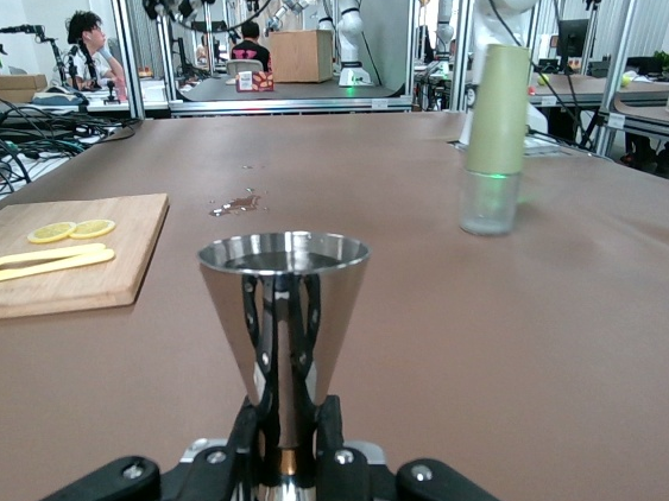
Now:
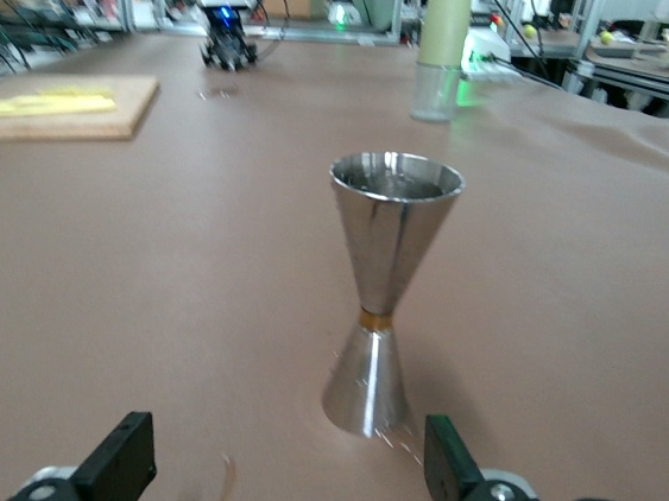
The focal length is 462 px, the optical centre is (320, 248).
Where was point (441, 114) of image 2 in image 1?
[499, 225]
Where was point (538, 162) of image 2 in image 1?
[647, 303]
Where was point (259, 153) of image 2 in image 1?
hidden
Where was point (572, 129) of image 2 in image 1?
[658, 233]
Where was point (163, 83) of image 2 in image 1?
[173, 197]
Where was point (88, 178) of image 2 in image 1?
[70, 405]
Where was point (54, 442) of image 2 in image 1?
out of view
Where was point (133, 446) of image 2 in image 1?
on the gripper
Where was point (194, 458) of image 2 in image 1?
out of view
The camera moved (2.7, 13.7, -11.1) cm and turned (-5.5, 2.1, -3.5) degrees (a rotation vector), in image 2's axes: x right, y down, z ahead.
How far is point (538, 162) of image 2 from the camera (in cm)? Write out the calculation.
Same point in image 1: (647, 303)
Lens distortion: small
Corrected for the turn = (647, 303) rotated by (5.5, -2.1, 3.5) degrees = (617, 276)
Disparity in y = 276 - 162 = 114 px
Pixels from centre = 276 - 248 = 28 px
Depth = (focal length * move down - pixels from centre * move ahead) / disparity = (462 * 13.7 - 28 * (-11.1)) / 114 = (6329.4 - (-310.8)) / 114 = 6640.2 / 114 = 58.2 cm
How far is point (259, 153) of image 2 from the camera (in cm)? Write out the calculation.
Same point in image 1: hidden, so can't triangulate
Estimated depth ~ 53.4 cm
